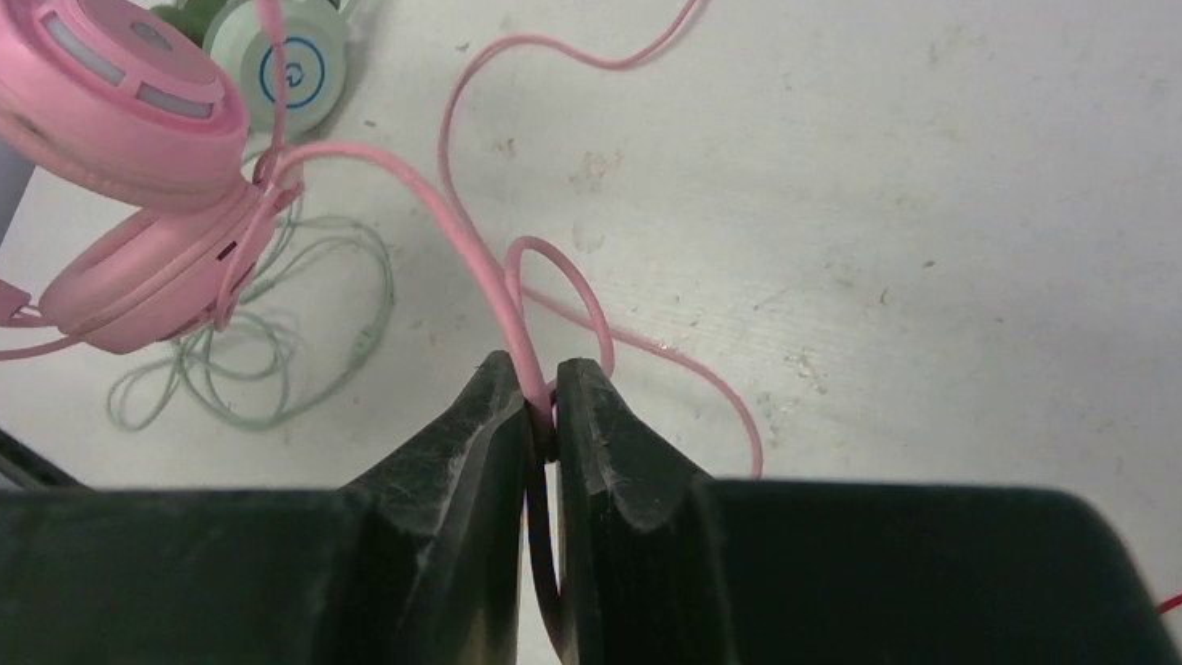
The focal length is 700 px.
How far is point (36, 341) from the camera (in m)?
0.623
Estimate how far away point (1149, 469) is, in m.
0.312
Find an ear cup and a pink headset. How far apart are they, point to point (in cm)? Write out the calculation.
Ear cup: pixel (132, 294), depth ≈ 30.2 cm
Pink headset: pixel (81, 77), depth ≈ 24.5 cm
Difference in the image plane ≈ 8.0 cm
Depth difference = 30.2 − 24.5 = 5.7 cm
Straight-line distance = √(difference in the image plane² + depth difference²) = √(8.0² + 5.7²) = 9.8 cm
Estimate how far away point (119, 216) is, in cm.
62.4
